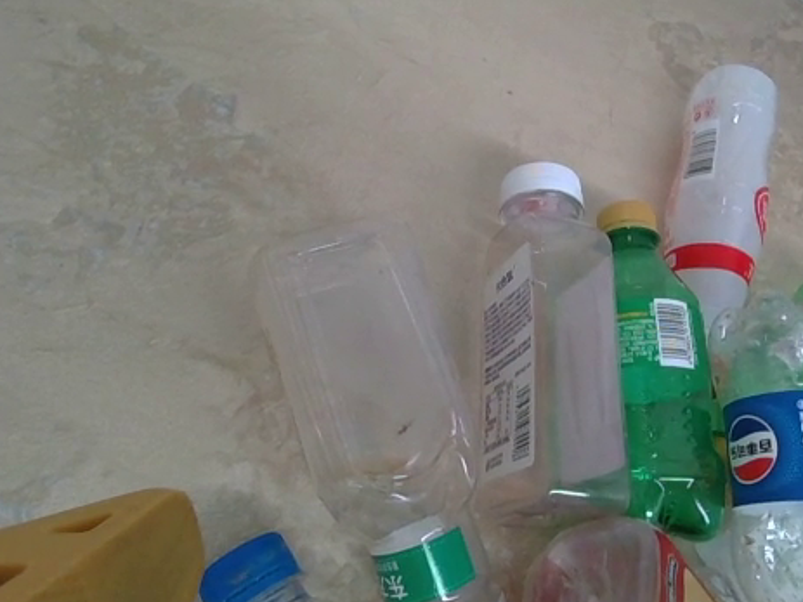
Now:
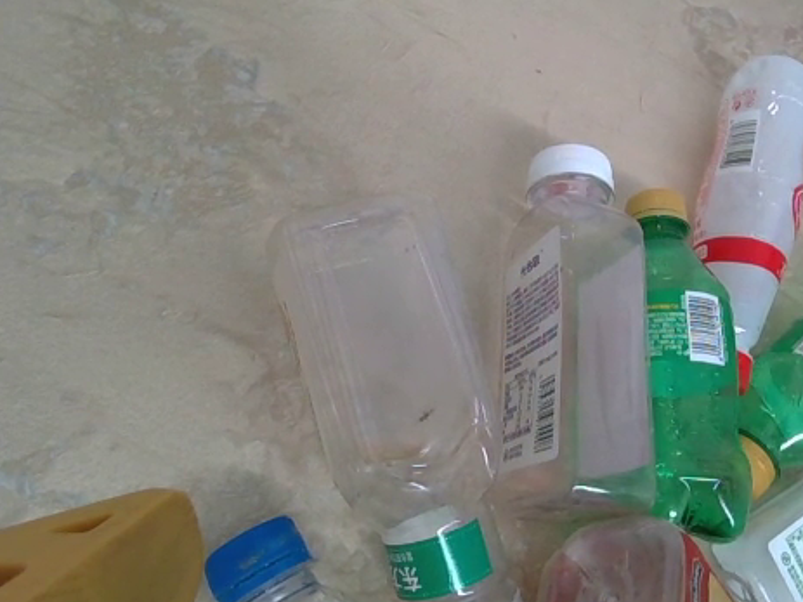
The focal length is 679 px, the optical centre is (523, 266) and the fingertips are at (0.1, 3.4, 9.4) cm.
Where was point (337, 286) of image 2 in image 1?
[315, 309]
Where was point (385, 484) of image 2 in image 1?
[369, 497]
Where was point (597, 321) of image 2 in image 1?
[568, 332]
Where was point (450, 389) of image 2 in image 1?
[427, 403]
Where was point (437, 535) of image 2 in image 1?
[421, 543]
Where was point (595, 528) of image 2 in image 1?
[575, 531]
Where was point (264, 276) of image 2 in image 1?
[247, 303]
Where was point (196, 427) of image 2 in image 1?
[187, 451]
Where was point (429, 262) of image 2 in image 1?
[403, 282]
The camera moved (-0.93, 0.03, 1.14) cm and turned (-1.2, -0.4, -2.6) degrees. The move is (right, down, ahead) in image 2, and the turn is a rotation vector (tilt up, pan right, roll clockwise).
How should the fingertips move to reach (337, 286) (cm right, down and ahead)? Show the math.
In image 1: (315, 309)
Lens distortion: small
Corrected for the turn = (315, 309) rotated by (1.2, 0.4, 2.6) degrees = (319, 285)
Disparity in x = 319 − 337 = -18 px
Pixels from centre = 319 − 523 = -204 px
Depth = (focal length × move right − pixels from centre × move ahead) ÷ disparity = (679 × (-0.93) − (-204) × 1.14) ÷ (-18) = (-631.47 − (-232.56)) ÷ (-18) = -398.91 ÷ (-18) = 22.2 cm
Right of the camera = (x − centre x) × depth ÷ focal length = (337 − 523) × 22.2 ÷ 679 = -6.1 cm
Down from the camera = (y − centre y) × depth ÷ focal length = (286 − 266) × 22.2 ÷ 679 = 0.7 cm
From the fingertips = (right, down, depth) − fingertips = (-6.1, 0.7, 22.2) − (0.1, 3.4, 9.4) = (-6.2, -2.7, 12.8) cm
Between the fingers? no
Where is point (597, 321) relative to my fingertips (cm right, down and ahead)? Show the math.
In image 1: (568, 332)
Lens distortion: small
Corrected for the turn = (568, 332) rotated by (1.2, 0.4, 2.6) degrees = (570, 320)
Disparity in x = 570 − 597 = -27 px
Pixels from centre = 570 − 523 = 47 px
Depth = (focal length × move right − pixels from centre × move ahead) ÷ disparity = (679 × (-0.93) − 47 × 1.14) ÷ (-27) = (-631.47 − 53.58) ÷ (-27) = -685.05 ÷ (-27) = 25.4 cm
Right of the camera = (x − centre x) × depth ÷ focal length = (597 − 523) × 25.4 ÷ 679 = 2.8 cm
Down from the camera = (y − centre y) × depth ÷ focal length = (321 − 266) × 25.4 ÷ 679 = 2.1 cm
From the fingertips = (right, down, depth) − fingertips = (2.8, 2.1, 25.4) − (0.1, 3.4, 9.4) = (2.7, -1.3, 16.0) cm
Between the fingers? no
